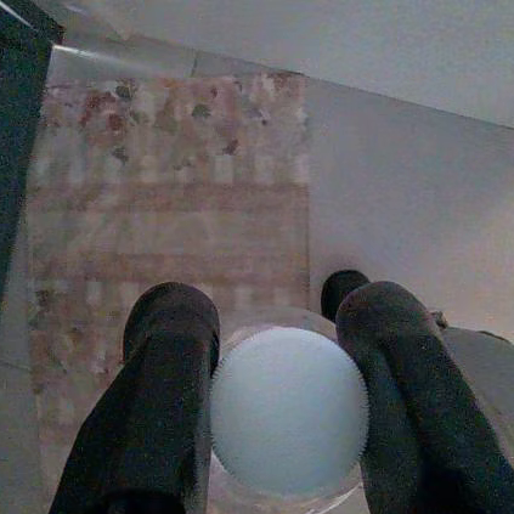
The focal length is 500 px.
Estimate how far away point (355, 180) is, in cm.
60.4
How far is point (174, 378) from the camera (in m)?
0.070
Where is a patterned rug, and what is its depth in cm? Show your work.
Location: (162, 181)
Edge pixels: (31, 289), (308, 282)
Span in the image = √((308 - 31)² + (289 - 282)²) = 277 px
True span ≈ 37.9 cm
Depth = focal length · true span / span in the image = 500 · 37.9 / 277 = 68.4 cm
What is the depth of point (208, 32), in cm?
53.4
